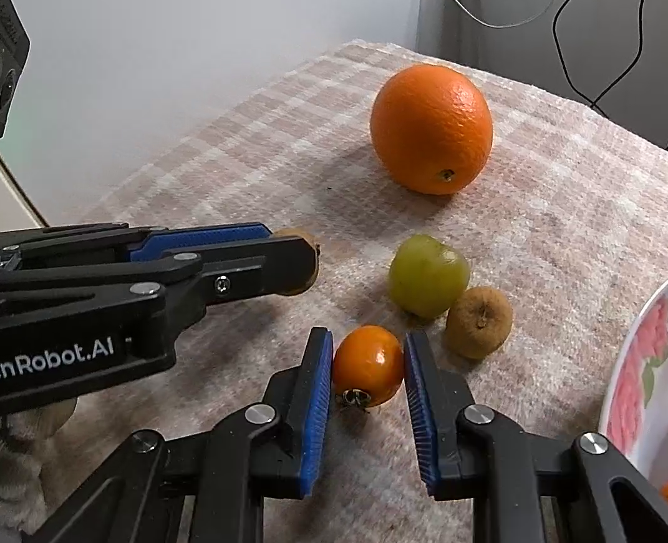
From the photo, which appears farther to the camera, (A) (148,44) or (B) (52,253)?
(A) (148,44)

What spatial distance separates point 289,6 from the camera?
0.995 feet

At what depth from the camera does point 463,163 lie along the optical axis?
16.8cm

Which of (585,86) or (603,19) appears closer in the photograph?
(603,19)

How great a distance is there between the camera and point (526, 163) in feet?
0.660

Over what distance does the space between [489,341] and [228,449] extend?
96 mm

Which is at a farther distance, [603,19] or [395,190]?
[603,19]

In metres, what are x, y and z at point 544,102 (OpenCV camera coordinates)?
(0.158, -0.127, 0.238)

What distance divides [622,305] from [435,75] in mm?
144

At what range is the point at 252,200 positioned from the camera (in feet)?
0.705

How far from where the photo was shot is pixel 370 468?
0.121 metres

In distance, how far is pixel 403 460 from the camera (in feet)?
0.396

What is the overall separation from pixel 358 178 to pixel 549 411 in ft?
0.511

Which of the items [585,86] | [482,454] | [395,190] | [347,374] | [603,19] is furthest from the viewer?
[585,86]

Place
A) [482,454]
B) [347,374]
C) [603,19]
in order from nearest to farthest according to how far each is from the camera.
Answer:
[482,454]
[347,374]
[603,19]

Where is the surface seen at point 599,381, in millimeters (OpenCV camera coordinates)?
(105, 46, 122)

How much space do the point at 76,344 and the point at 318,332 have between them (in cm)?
7.4

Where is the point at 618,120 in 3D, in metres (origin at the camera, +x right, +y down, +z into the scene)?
(0.396, -0.206, 0.397)

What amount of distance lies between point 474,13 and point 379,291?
21.36 inches

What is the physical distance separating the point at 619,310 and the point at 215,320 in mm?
184

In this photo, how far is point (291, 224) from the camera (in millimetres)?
196

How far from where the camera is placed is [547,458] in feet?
0.215

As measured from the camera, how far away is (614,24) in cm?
30.7
